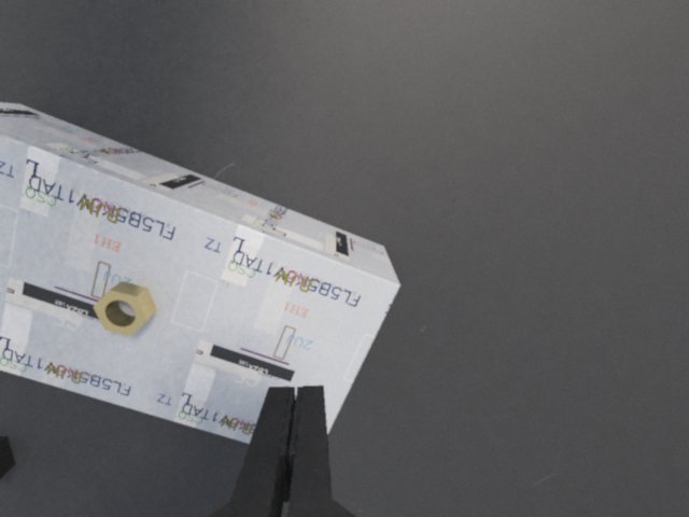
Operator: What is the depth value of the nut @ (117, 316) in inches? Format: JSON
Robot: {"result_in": 6.6}
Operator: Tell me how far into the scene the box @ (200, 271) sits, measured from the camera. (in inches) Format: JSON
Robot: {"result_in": 6.6}
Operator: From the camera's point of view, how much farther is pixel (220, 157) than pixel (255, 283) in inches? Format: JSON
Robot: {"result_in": 1.7}
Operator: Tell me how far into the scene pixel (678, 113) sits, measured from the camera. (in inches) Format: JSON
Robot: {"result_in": 8.3}
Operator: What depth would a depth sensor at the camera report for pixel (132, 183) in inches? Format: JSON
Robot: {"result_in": 6.1}
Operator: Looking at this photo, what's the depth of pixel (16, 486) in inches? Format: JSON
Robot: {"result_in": 11.1}
